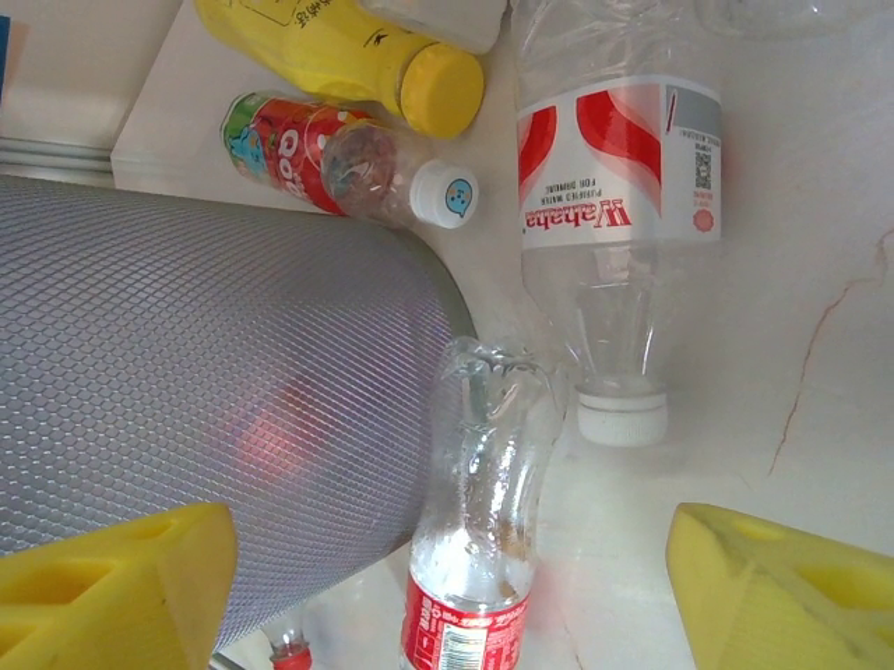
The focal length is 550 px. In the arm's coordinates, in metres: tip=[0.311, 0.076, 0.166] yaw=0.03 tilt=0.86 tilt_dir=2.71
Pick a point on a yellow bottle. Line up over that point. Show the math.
Yellow bottle: pixel (349, 42)
Where the gripper would land: (754, 391)
Gap right in the image ≈ -0.178 m
Gap up in the image ≈ 0.156 m
Image right, in the arm's axes = (cos(yaw), sin(yaw)) = (cos(0.03), sin(0.03)) = (1.000, 0.030)
Image up, in the arm's axes = (-sin(yaw), cos(yaw)) = (-0.030, 1.000)
Move = gap right * image right + gap up * image up = -0.178 * (1.000, 0.030) + 0.156 * (-0.030, 1.000) = (-0.183, 0.151) m
New position = tip + move = (0.311, 0.076) + (-0.183, 0.151) = (0.128, 0.227) m
Length of the move = sqrt((-0.183)^2 + 0.151^2) = 0.237 m
Lined up to begin with (within 0.02 m)? 0.237 >= 0.02, so no
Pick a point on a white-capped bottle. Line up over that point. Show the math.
White-capped bottle: pixel (622, 154)
Where the gripper would land: (754, 391)
Gap right in the image ≈ -0.024 m
Gap up in the image ≈ 0.079 m
Image right, in the arm's axes = (cos(yaw), sin(yaw)) = (cos(0.03), sin(0.03)) = (1.000, 0.030)
Image up, in the arm's axes = (-sin(yaw), cos(yaw)) = (-0.030, 1.000)
Move = gap right * image right + gap up * image up = -0.024 * (1.000, 0.030) + 0.079 * (-0.030, 1.000) = (-0.026, 0.078) m
New position = tip + move = (0.311, 0.076) + (-0.026, 0.078) = (0.285, 0.154) m
Length of the move = sqrt((-0.026)^2 + 0.078^2) = 0.082 m
Lined up to begin with (within 0.02 m)? 0.082 >= 0.02, so no
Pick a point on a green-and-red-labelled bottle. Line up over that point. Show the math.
Green-and-red-labelled bottle: pixel (314, 140)
Where the gripper would land: (754, 391)
Gap right in the image ≈ -0.206 m
Gap up in the image ≈ 0.112 m
Image right, in the arm's axes = (cos(yaw), sin(yaw)) = (cos(0.03), sin(0.03)) = (1.000, 0.030)
Image up, in the arm's axes = (-sin(yaw), cos(yaw)) = (-0.030, 1.000)
Move = gap right * image right + gap up * image up = -0.206 * (1.000, 0.030) + 0.112 * (-0.030, 1.000) = (-0.209, 0.106) m
New position = tip + move = (0.311, 0.076) + (-0.209, 0.106) = (0.102, 0.182) m
Length of the move = sqrt((-0.209)^2 + 0.106^2) = 0.234 m
Lined up to begin with (within 0.02 m)? 0.234 >= 0.02, so no
